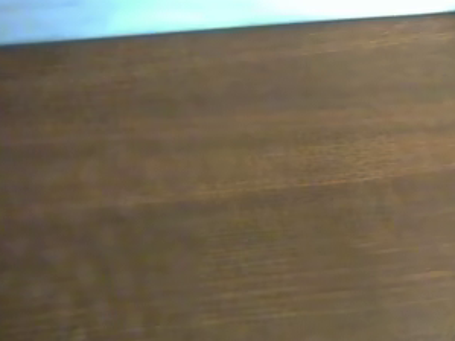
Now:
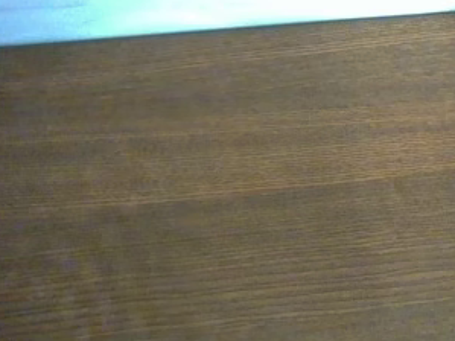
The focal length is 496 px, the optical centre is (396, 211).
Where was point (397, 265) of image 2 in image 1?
[395, 266]
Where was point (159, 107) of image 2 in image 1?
[156, 107]
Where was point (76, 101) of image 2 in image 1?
[73, 101]
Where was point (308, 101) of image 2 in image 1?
[305, 101]
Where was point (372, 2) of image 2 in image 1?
[370, 2]
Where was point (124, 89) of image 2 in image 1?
[121, 89]
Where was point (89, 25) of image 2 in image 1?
[85, 24]
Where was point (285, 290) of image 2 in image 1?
[282, 290]
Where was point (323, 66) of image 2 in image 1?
[321, 66]
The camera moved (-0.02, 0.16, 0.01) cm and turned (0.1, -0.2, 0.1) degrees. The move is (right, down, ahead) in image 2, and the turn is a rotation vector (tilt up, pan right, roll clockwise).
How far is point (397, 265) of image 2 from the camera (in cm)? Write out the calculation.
In image 1: (395, 266)
Lens distortion: small
Corrected for the turn = (395, 266) rotated by (-0.1, 0.2, -0.1) degrees = (397, 267)
Disparity in y = 267 − 265 = 2 px, too small to triangulate
Estimated depth ≈ 39.9 cm
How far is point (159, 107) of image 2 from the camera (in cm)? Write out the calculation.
In image 1: (156, 107)
Lens distortion: small
Corrected for the turn = (156, 107) rotated by (-0.1, 0.2, -0.1) degrees = (158, 108)
Disparity in x = 158 − 159 = -1 px, too small to triangulate
Estimated depth ≈ 41.0 cm
